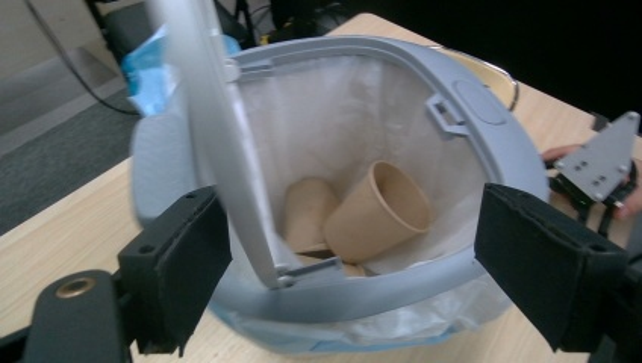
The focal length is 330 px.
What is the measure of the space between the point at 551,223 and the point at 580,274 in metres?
0.013

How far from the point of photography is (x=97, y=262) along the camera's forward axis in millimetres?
386

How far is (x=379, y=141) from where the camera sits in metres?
0.313

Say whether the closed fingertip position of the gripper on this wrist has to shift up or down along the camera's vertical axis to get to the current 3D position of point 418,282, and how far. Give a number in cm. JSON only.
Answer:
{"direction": "down", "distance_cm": 3.6}

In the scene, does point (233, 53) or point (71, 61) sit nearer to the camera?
point (233, 53)

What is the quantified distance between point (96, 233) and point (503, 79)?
0.552m

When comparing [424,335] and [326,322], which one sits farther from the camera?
[424,335]

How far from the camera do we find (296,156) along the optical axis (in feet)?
1.088

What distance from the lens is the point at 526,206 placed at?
3.17 inches

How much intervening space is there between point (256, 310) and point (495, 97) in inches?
7.71

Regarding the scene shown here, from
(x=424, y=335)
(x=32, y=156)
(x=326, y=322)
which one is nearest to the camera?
(x=326, y=322)

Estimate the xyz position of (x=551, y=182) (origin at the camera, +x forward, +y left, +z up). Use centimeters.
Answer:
(40.5, -28.7, -0.1)

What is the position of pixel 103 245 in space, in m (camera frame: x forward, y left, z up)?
(0.397, 0.265, -0.078)

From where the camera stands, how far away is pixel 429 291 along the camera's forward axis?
141 mm

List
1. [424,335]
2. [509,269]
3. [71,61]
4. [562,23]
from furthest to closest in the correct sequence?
1. [71,61]
2. [562,23]
3. [424,335]
4. [509,269]

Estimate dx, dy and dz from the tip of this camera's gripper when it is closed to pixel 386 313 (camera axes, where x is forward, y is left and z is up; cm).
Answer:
(2.7, -1.9, -4.9)

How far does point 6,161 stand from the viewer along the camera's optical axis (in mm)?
1282

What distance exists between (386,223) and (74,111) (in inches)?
66.04

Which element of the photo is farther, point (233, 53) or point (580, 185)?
point (580, 185)

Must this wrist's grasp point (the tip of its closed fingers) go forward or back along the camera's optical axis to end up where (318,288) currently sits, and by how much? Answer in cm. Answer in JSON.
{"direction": "forward", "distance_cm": 2.2}

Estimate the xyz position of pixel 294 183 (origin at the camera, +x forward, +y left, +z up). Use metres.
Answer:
(0.350, 0.028, -0.002)

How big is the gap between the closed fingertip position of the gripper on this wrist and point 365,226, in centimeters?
17.0

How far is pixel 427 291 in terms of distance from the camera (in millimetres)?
141

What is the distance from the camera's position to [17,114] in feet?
4.684

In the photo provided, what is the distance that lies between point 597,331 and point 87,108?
1.806m

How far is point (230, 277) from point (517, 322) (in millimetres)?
372

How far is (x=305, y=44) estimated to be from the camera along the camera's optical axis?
0.261 m
